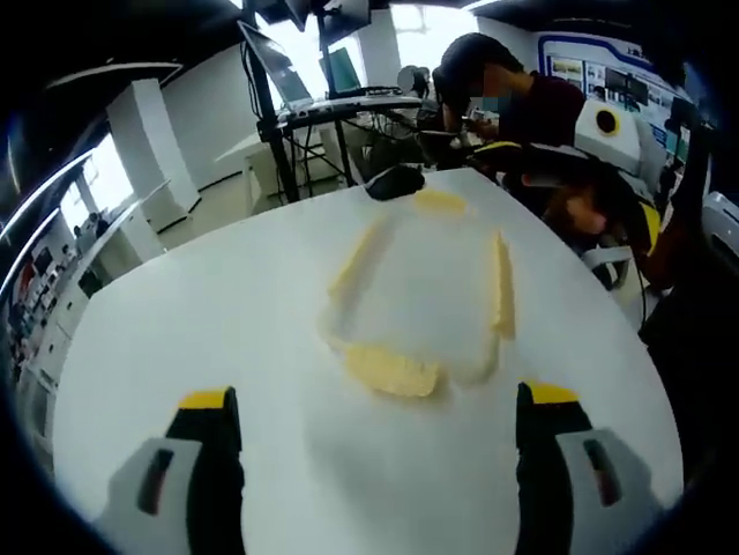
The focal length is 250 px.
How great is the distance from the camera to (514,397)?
13.7 cm

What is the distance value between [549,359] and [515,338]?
36 millimetres

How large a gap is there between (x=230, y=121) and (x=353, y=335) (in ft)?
15.670

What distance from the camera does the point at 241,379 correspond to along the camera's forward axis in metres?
0.180

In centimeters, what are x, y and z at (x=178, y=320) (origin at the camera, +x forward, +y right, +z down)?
(24.4, -26.3, 6.0)

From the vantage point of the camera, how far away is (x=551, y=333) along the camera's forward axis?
0.537 feet

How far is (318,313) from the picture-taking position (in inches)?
8.76

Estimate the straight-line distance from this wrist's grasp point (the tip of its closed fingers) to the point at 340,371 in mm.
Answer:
63

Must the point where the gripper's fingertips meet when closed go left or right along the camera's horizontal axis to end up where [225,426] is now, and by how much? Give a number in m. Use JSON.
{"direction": "left", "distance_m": 0.053}

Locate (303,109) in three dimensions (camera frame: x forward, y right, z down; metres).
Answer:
(0.369, -0.135, -0.317)

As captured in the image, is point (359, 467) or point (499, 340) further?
point (499, 340)

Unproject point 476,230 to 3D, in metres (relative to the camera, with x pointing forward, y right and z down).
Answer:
(0.275, 0.125, -0.055)

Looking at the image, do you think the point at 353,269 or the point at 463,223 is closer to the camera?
the point at 353,269

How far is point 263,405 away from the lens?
0.530 ft

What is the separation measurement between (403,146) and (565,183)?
1589mm

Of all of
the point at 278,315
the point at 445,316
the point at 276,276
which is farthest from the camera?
the point at 276,276

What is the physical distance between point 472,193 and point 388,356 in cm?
29.7

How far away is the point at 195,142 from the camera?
9.956 ft

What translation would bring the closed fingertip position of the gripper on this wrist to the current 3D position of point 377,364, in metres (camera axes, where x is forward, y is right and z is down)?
(0.033, 0.005, 0.010)

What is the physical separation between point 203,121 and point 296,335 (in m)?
4.896

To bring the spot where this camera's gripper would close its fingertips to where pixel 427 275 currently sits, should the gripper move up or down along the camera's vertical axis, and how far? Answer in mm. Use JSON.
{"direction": "up", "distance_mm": 51}

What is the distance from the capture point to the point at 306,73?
288.6cm

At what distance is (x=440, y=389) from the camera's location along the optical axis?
0.509 ft

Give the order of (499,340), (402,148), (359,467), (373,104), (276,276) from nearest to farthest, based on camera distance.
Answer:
(359,467) < (499,340) < (276,276) < (373,104) < (402,148)

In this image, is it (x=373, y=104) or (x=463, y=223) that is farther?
(x=373, y=104)

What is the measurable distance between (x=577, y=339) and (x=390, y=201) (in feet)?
1.000

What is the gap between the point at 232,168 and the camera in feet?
11.951
